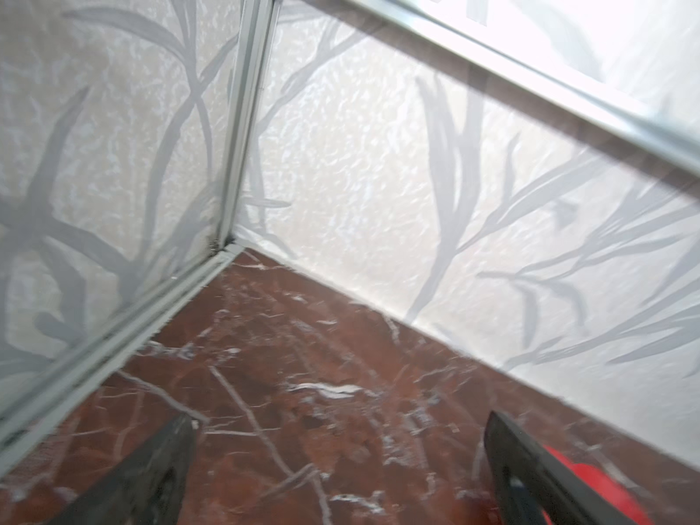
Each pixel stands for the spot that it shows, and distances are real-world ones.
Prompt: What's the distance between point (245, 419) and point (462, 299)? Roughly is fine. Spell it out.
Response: Forty centimetres.

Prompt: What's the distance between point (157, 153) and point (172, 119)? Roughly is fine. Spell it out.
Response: Four centimetres.

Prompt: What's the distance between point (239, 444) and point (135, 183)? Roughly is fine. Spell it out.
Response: Twenty-nine centimetres.

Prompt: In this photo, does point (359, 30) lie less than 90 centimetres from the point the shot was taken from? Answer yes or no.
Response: Yes.

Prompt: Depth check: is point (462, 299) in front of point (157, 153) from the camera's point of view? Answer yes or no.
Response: No.

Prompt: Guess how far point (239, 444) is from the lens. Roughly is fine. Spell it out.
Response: Twenty-nine centimetres.

